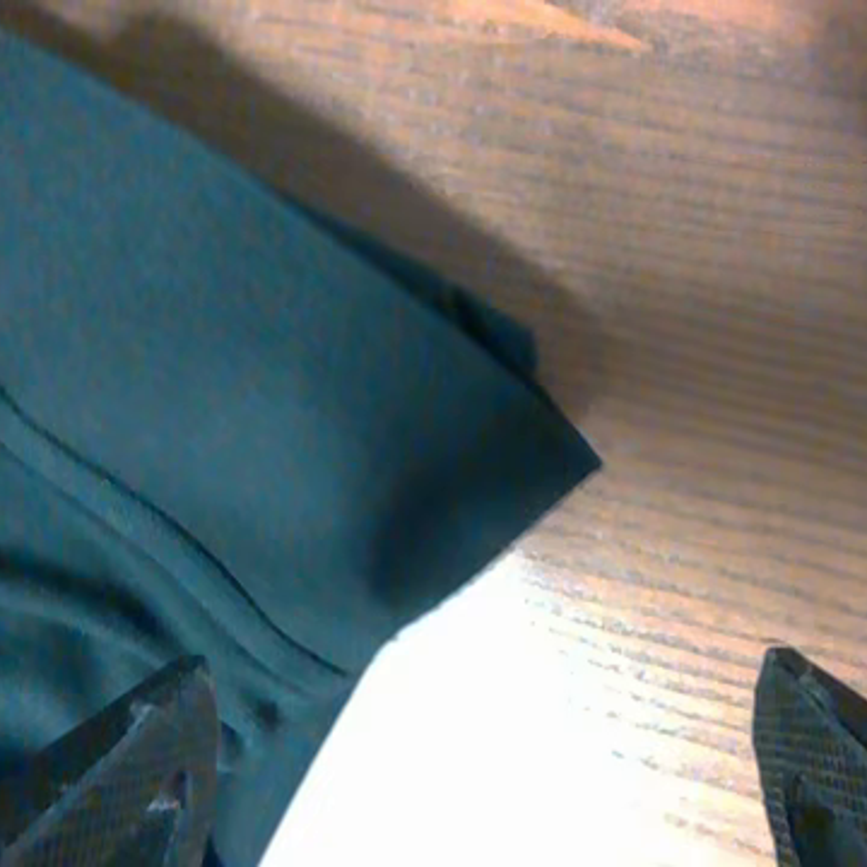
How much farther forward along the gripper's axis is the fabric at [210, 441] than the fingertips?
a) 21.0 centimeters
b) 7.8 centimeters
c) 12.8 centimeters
b)
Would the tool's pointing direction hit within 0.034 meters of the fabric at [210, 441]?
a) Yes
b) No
b)
